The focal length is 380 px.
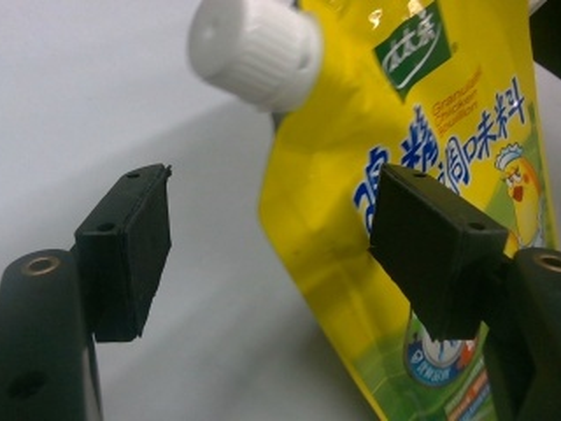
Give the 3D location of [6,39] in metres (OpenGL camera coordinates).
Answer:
(-0.157, 0.098, -0.203)

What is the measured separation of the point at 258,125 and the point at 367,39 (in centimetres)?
14.4

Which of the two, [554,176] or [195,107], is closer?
[195,107]

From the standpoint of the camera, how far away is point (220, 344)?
0.156 m

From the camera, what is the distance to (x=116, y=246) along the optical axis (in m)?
0.073

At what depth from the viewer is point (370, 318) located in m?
0.111

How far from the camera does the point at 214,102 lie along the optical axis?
24.1 cm

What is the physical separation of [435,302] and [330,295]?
0.102 ft

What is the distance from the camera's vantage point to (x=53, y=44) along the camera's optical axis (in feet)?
0.705

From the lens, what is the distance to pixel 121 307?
7.6cm

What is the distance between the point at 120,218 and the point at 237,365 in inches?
3.95

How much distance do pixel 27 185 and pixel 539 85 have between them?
0.547 m

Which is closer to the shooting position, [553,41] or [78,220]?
[78,220]

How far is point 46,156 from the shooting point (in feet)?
0.564

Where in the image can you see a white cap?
(255,48)

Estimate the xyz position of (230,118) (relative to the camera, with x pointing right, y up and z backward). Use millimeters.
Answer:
(-32, 58, -239)

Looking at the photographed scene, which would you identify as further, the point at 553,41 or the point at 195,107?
the point at 553,41

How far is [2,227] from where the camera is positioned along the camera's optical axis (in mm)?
146
